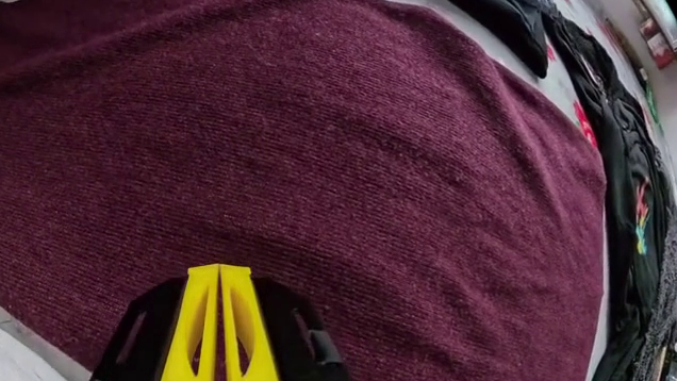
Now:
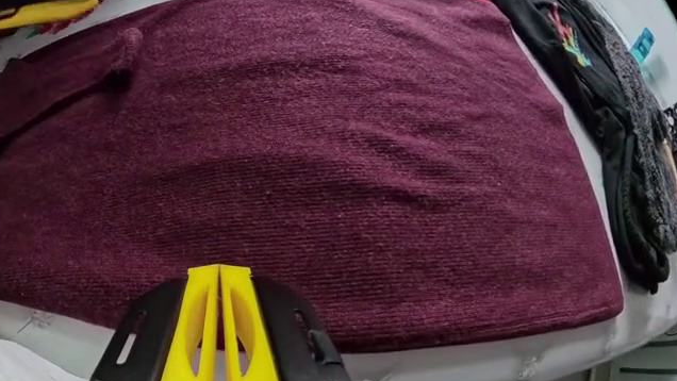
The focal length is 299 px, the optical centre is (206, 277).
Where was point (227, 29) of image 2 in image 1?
[359, 56]
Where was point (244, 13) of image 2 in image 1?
[384, 45]
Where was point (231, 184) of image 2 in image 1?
[294, 281]
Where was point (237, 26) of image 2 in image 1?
[372, 59]
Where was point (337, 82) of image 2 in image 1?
[447, 197]
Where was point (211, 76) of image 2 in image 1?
[320, 115]
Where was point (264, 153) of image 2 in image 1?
[343, 260]
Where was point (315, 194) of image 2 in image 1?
[371, 328]
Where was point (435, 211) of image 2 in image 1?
[459, 378]
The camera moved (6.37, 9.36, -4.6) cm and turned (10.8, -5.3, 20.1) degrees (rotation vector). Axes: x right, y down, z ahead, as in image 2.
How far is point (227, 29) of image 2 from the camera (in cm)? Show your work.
In image 1: (359, 56)
Lens distortion: too large to triangulate
Depth ~ 28.5 cm
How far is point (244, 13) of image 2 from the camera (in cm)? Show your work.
In image 1: (384, 45)
Lens distortion: too large to triangulate
Depth ~ 28.6 cm
